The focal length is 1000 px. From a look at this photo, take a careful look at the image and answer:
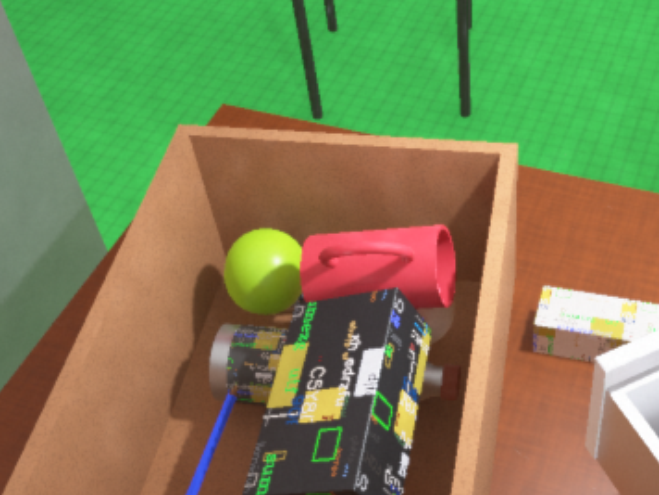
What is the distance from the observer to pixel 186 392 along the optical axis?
91.1 centimetres

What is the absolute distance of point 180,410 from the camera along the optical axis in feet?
2.945

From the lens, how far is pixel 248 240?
88.6 cm

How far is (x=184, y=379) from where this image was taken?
3.021 ft

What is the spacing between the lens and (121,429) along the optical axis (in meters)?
0.800

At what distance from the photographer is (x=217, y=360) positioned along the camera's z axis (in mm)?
851

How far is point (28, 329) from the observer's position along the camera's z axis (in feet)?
4.713
